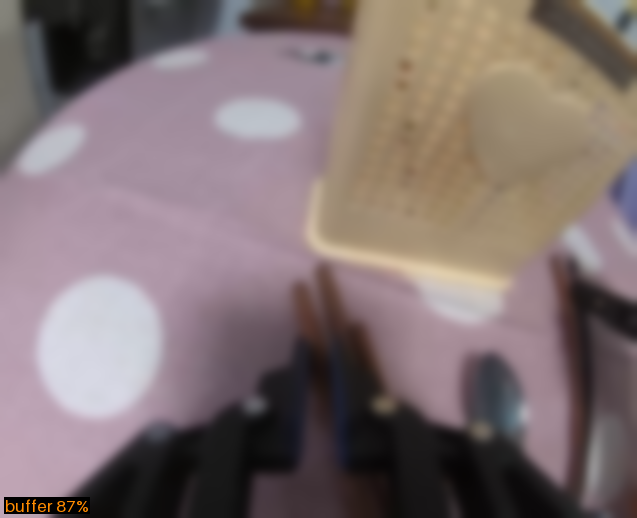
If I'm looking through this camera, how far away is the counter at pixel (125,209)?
15.6 cm
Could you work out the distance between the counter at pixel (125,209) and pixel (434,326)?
18.3 cm
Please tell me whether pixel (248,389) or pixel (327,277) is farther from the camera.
pixel (327,277)
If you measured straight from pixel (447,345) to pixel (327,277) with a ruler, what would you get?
7.0 cm
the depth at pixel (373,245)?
15.6 cm
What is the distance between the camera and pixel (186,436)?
6.5 cm
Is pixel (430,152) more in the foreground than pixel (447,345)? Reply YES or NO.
YES
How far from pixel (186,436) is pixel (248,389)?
5.2 cm
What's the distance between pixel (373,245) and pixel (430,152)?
6.1 cm
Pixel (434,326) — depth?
14.9 cm
